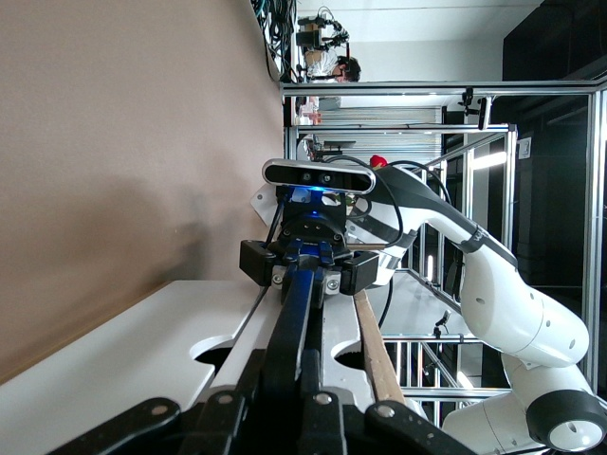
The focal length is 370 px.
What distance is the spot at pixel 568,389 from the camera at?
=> 52.2 cm
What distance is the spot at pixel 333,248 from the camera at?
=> 31.8 cm
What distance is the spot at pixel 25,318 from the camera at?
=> 20.9 cm
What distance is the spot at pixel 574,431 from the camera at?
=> 50.2 cm
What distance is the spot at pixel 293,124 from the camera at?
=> 194.4 cm
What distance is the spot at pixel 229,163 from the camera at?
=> 65.6 cm
